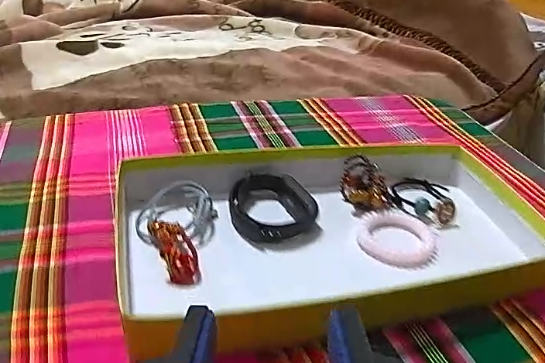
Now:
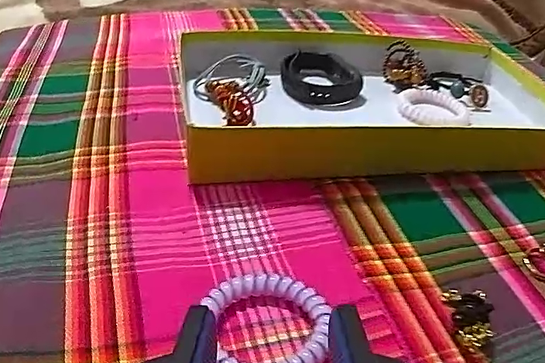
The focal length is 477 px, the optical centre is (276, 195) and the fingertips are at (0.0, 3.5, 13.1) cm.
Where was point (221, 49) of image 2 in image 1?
[165, 175]
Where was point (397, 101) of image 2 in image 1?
[356, 229]
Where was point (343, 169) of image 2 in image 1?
[295, 334]
